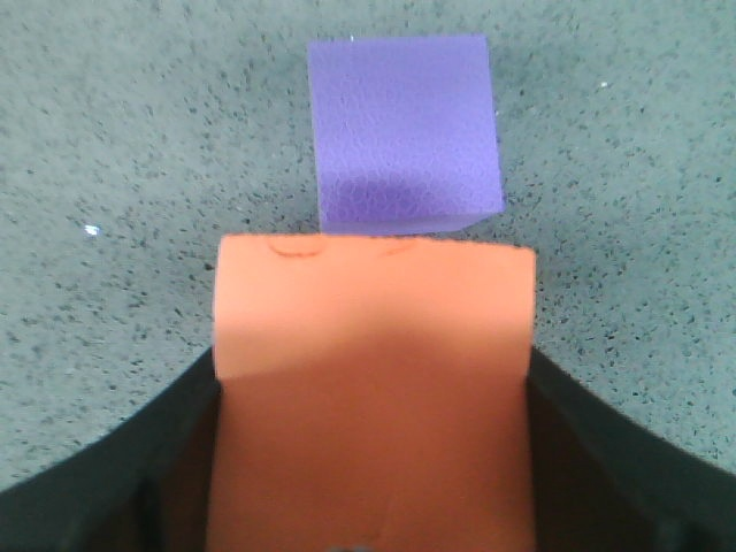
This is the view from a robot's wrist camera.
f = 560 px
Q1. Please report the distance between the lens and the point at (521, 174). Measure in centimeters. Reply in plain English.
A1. Close to 24.9 centimeters.

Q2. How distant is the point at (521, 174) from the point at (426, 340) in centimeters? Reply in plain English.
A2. ~16.8 centimeters

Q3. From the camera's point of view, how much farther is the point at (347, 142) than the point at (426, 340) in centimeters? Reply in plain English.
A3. Around 8.5 centimeters deeper.

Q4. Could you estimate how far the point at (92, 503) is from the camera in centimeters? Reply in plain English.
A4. I'd estimate 6.4 centimeters.

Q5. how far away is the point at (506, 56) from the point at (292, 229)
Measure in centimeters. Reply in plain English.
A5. About 12.2 centimeters, straight-line.

